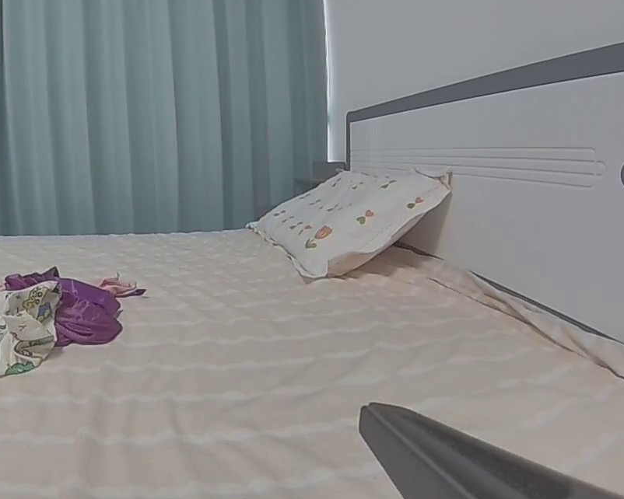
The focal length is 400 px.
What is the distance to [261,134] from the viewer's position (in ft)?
6.137

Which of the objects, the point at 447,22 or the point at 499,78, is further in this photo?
the point at 447,22

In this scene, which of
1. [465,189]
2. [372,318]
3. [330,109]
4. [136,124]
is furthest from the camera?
[330,109]

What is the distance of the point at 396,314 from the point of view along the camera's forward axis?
2.553 ft

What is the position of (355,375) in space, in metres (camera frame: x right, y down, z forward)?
(0.064, 0.169, 0.561)

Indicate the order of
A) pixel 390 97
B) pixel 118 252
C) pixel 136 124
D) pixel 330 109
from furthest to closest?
pixel 330 109 > pixel 136 124 > pixel 390 97 > pixel 118 252

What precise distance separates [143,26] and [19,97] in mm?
686

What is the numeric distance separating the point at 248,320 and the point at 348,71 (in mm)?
1256

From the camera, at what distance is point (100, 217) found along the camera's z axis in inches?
66.54

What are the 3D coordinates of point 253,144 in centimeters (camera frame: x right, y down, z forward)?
(-26.2, -49.6, 187.1)

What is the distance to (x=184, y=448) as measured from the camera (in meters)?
0.381

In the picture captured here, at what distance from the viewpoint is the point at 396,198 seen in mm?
1028

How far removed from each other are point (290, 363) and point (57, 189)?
1.579 meters

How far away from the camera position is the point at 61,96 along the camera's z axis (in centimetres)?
151.1

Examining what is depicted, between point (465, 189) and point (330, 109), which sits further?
point (330, 109)

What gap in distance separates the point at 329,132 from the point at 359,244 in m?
1.082

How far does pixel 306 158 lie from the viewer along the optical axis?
1.962 meters

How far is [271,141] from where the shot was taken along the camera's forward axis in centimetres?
189.3

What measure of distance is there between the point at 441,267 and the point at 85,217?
1509 mm

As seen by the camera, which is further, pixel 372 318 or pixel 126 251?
pixel 126 251

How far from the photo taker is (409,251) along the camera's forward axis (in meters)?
1.155

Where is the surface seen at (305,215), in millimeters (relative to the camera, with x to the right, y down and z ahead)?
(-19, -103, 1279)

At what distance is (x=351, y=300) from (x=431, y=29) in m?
0.752
